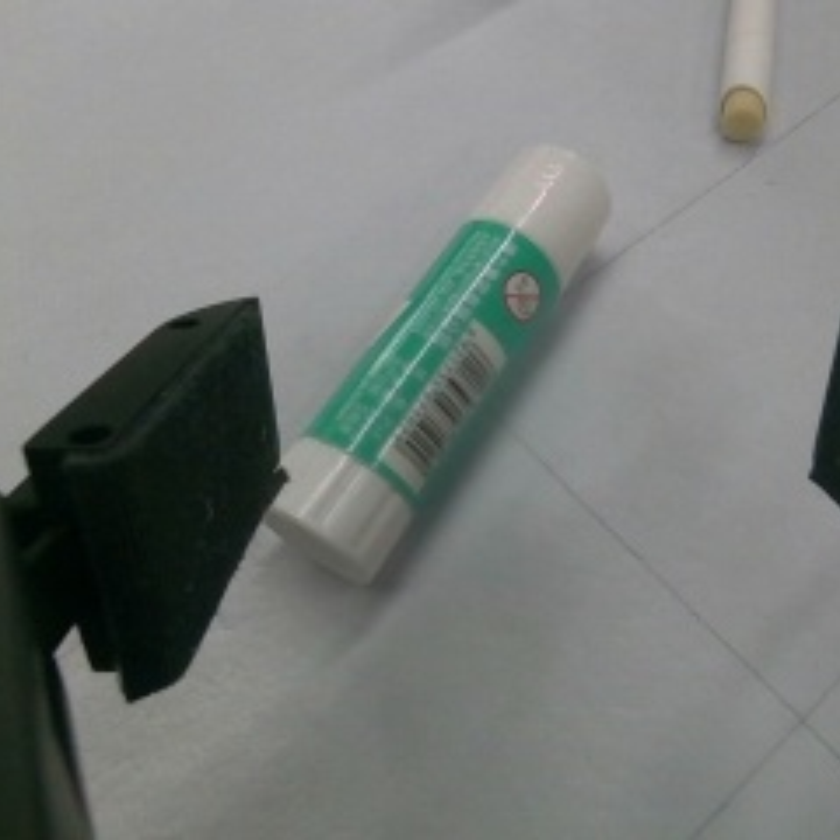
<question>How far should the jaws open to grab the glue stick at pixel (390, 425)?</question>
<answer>23 millimeters.</answer>
